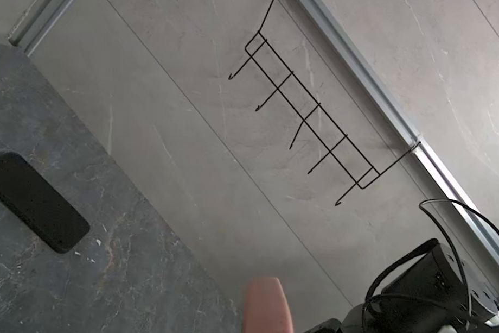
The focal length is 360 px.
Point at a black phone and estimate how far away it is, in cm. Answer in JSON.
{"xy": [11, 178], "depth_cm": 49.7}
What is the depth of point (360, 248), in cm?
76.3
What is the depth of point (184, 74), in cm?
74.5
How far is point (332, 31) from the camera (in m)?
0.659
